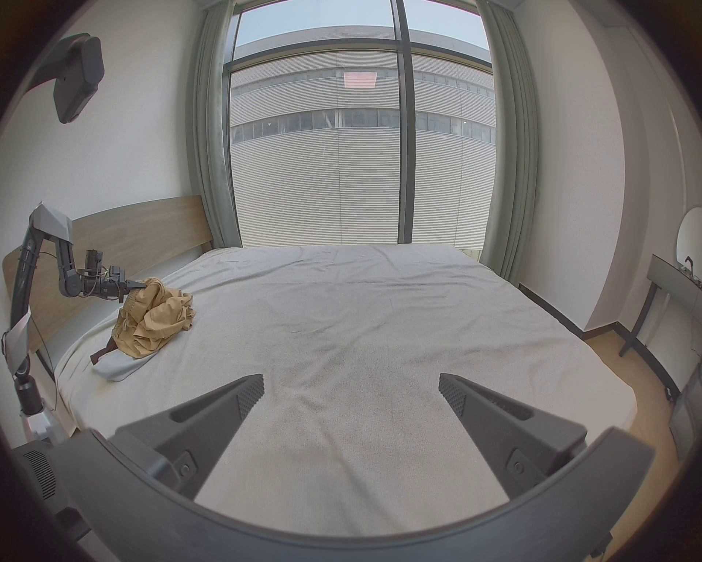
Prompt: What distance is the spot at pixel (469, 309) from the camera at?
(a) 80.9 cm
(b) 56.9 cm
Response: b

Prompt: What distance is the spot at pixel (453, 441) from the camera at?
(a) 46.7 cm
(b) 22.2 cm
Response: b

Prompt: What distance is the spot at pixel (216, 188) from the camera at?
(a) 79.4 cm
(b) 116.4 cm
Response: b

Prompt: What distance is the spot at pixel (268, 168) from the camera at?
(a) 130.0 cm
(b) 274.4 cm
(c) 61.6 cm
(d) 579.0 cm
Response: a

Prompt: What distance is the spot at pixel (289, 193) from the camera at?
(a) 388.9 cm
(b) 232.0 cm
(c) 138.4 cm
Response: c

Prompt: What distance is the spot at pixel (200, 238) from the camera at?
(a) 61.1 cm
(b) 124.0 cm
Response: b

